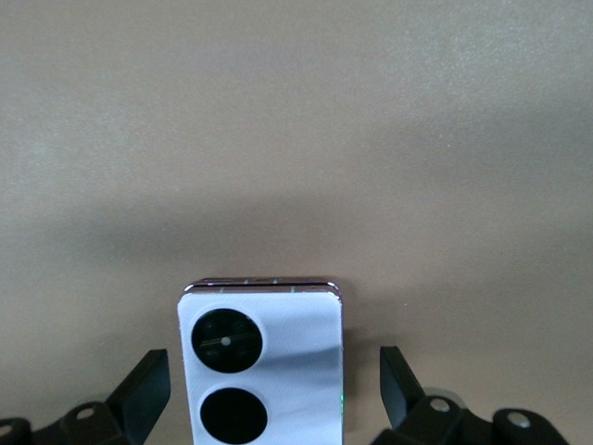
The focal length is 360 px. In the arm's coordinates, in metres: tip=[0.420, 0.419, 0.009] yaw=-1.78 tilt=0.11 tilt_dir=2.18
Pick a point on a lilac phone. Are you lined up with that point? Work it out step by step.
Lilac phone: at (264, 320)
Going straight down, the gripper lands at: (275, 354)
Error right in the image ≈ -0.002 m
Error up in the image ≈ 0.021 m
Image right, in the arm's axes = (cos(yaw), sin(yaw)) = (cos(-1.78), sin(-1.78)) = (-0.208, -0.978)
Image up, in the arm's axes = (-sin(yaw), cos(yaw)) = (0.978, -0.208)
Move = error right * image right + error up * image up = -0.002 * (-0.208, -0.978) + 0.021 * (0.978, -0.208) = (0.021, -0.002) m
New position = tip + move = (0.420, 0.419) + (0.021, -0.002) = (0.441, 0.417) m
Distance to move = sqrt(0.021^2 + (-0.002)^2) = 0.021 m
Lined up (within 0.02 m)? 0.021 >= 0.02, so no
